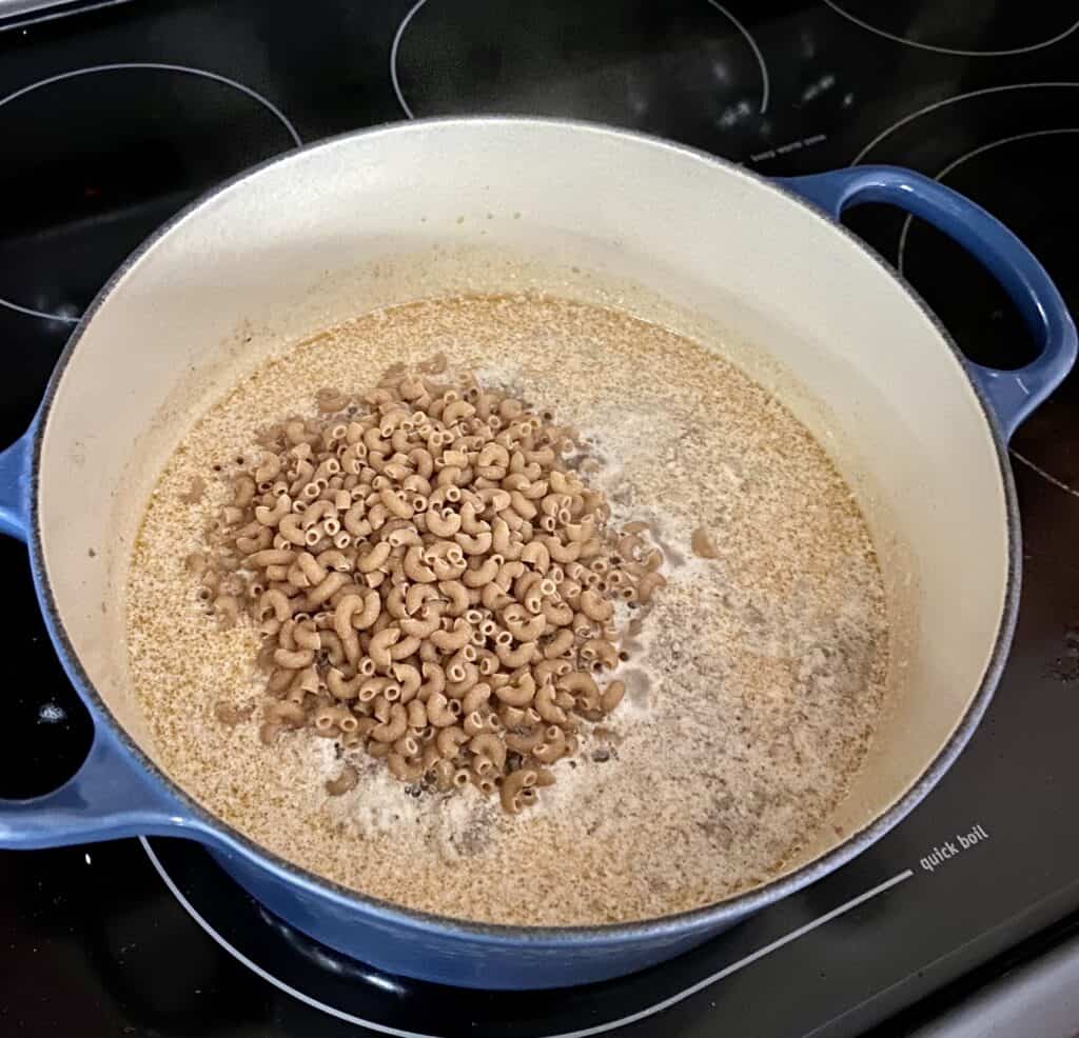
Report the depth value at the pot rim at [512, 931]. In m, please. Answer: 0.492
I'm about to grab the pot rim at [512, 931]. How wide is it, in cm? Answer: 26.5
